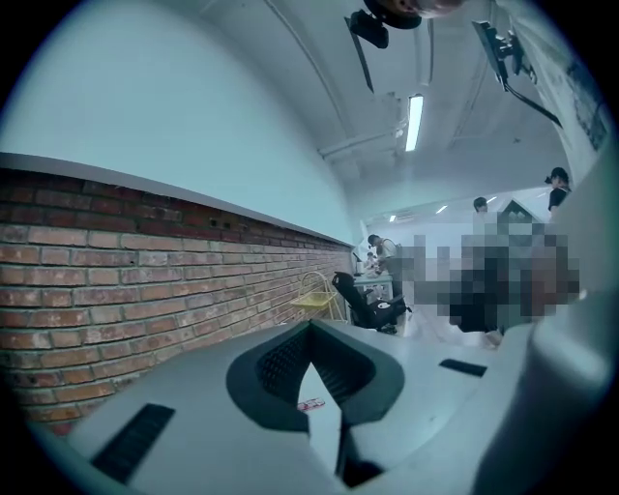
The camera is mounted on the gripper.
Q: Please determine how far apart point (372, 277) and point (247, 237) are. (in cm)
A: 225.0 centimetres
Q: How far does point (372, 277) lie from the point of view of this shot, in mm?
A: 2405 millimetres
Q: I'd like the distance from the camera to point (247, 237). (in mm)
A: 810 millimetres
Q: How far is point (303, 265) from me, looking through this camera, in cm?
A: 134.4 centimetres
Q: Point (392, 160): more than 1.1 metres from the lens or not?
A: Yes
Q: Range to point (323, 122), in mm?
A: 1802 millimetres
